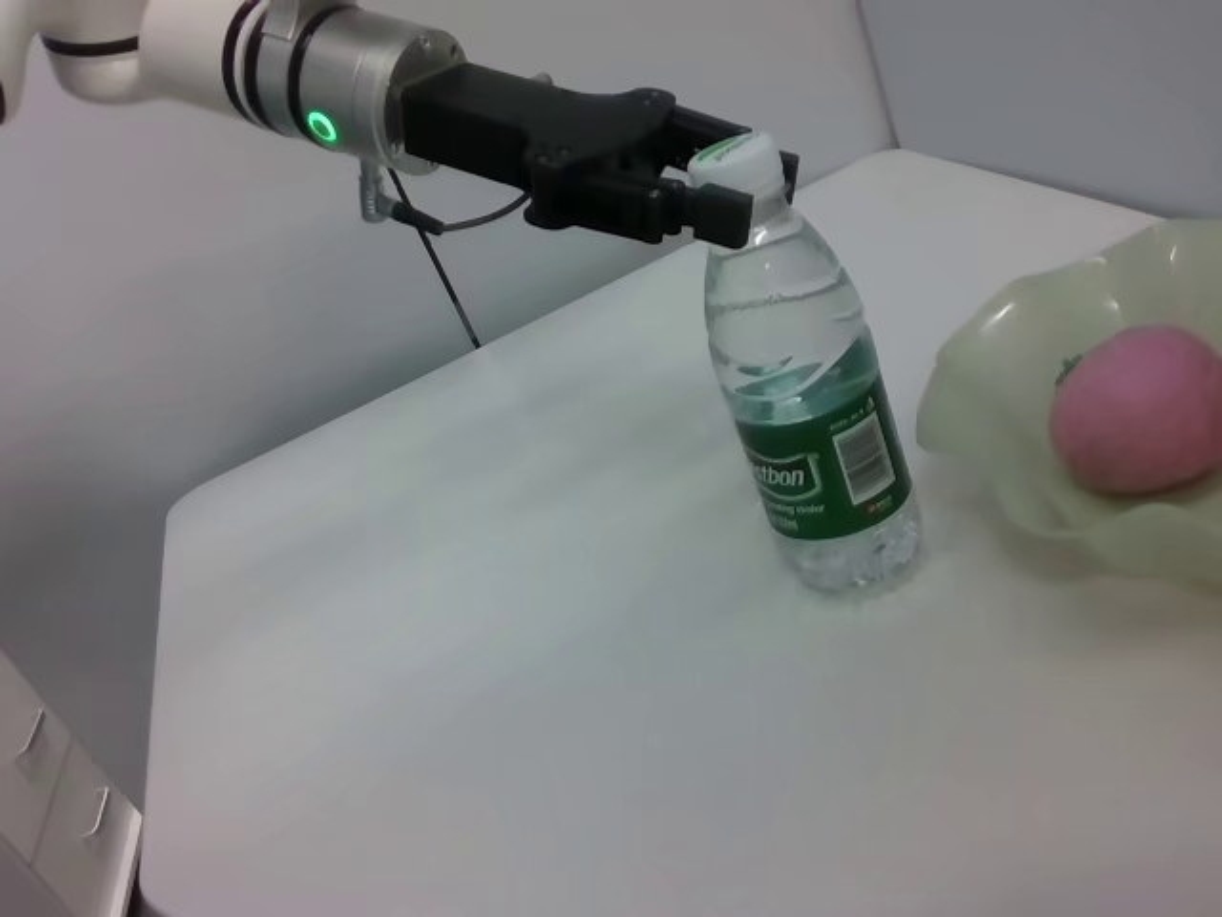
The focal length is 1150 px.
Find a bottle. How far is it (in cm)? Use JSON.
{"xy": [791, 344], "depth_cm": 40.8}
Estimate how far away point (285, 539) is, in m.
0.695
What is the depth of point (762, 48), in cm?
84.2
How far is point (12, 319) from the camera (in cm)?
76.7
